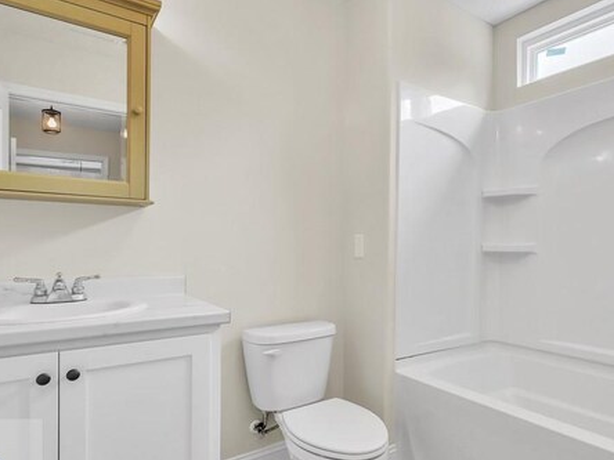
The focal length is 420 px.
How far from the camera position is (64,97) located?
1.67m

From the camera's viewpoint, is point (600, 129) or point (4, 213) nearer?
point (4, 213)

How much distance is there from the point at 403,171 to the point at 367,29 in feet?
2.56

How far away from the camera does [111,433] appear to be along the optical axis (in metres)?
1.26

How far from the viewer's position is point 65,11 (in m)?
1.61

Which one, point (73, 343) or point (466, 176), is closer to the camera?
point (73, 343)

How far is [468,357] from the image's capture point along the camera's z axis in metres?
2.19

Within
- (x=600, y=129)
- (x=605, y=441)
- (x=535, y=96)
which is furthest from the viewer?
(x=535, y=96)

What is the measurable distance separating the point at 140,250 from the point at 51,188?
381 millimetres

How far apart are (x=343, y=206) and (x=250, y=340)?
88 cm

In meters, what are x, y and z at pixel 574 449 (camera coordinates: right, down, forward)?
(0.88, 0.72, 1.25)

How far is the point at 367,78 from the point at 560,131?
3.43 feet

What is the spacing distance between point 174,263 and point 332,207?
86 cm

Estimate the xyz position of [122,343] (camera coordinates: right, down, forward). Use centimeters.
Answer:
(-52, 33, 127)

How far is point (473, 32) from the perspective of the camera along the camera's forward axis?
2.40 m

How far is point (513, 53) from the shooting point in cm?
239

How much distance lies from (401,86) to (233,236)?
3.60 feet

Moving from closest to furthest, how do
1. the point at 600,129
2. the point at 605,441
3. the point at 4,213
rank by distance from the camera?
the point at 605,441, the point at 4,213, the point at 600,129

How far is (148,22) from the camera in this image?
1.72 meters

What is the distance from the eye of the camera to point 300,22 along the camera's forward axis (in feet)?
7.31

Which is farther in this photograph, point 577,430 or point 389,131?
point 389,131

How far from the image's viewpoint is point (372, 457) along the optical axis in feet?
4.71

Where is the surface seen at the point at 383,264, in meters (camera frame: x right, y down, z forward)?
(0.39, 0.17, 2.05)
